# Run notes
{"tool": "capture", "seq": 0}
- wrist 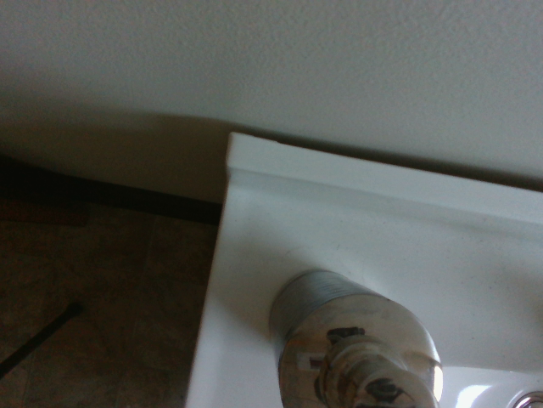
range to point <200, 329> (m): 0.303
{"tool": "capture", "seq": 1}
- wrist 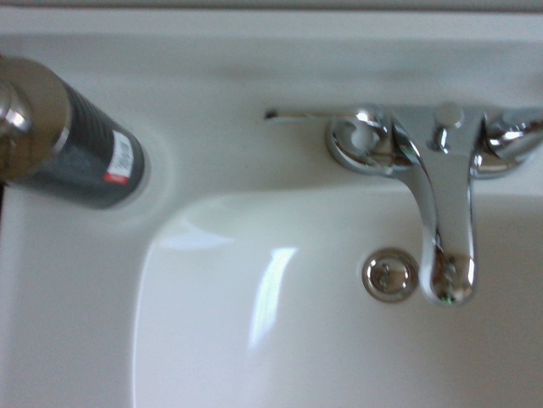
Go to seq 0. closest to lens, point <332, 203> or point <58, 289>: point <332, 203>
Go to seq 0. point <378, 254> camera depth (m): 0.304
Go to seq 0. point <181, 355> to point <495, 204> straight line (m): 0.985
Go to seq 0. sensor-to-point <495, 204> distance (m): 0.244
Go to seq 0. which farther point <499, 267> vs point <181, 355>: point <181, 355>
